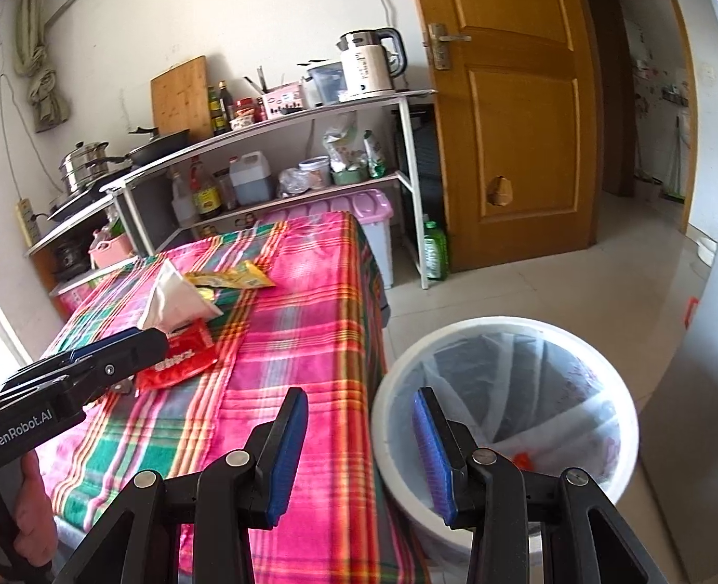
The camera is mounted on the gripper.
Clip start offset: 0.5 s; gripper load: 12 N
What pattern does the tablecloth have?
The tablecloth has a multicoloured plaid pattern.
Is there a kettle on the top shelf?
Yes, there is.
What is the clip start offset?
The clip start offset is 0.5 s.
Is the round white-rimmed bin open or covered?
The bin is open at the top.
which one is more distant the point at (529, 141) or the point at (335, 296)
The point at (529, 141).
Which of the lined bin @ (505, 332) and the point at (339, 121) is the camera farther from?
The point at (339, 121).
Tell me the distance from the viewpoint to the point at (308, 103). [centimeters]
Around 102.4 cm.
